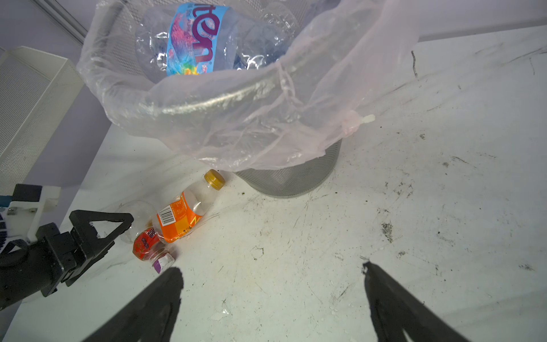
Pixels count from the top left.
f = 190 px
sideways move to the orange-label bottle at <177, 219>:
Left 17.9 cm.
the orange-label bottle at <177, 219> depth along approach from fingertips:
23.3 cm.
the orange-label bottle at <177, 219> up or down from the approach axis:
Down.
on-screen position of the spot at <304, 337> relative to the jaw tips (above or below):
Below.
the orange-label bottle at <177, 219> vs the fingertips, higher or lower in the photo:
Higher.
